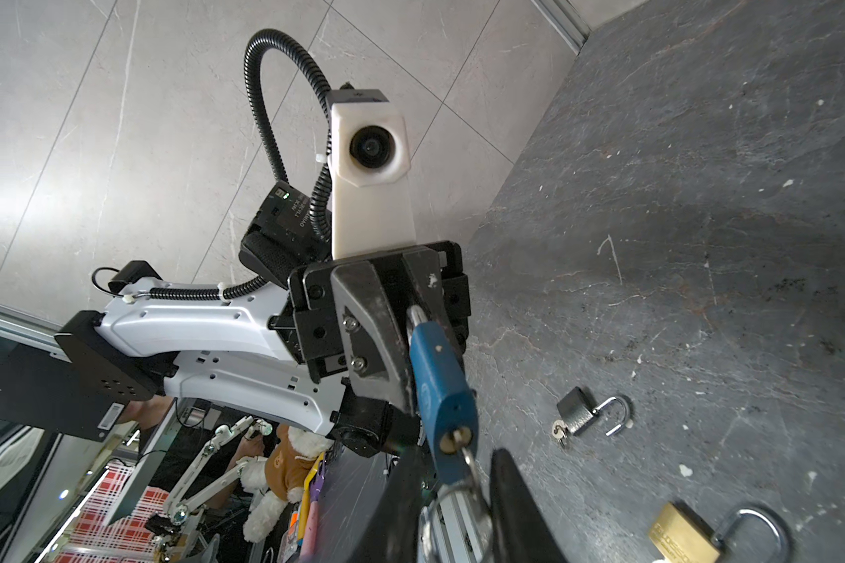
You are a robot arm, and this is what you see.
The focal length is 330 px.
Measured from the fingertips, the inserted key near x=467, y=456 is 0.5 cm away.
